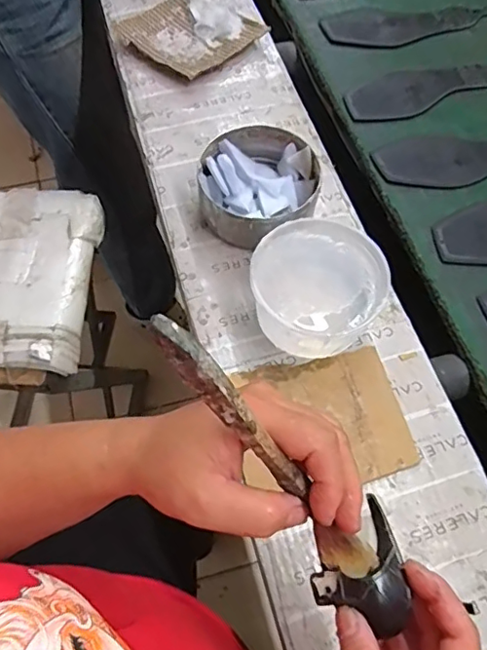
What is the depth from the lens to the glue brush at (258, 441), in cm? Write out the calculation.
Edges: (150, 319), (363, 576)
True span parallel to the image plane ≈ 15.7 cm
Apparent span = sqrt((363 - 150)^2 + (576 - 319)^2) = 334 px
Focal length ≈ 560 px
Depth = focal length * true span / apparent span = 560 * 15.7 / 334 = 26.3 cm
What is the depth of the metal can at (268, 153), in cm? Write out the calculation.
Edges: (254, 125), (254, 249)
True span parallel to the image plane ≈ 12.4 cm
Apparent span = 249 - 125 = 124 px
Depth = focal length * true span / apparent span = 560 * 12.4 / 124 = 56.0 cm
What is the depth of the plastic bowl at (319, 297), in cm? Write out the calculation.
Edges: (250, 288), (390, 288)
True span parallel to the image plane ≈ 12.6 cm
Apparent span = 390 - 250 = 140 px
Depth = focal length * true span / apparent span = 560 * 12.6 / 140 = 50.4 cm
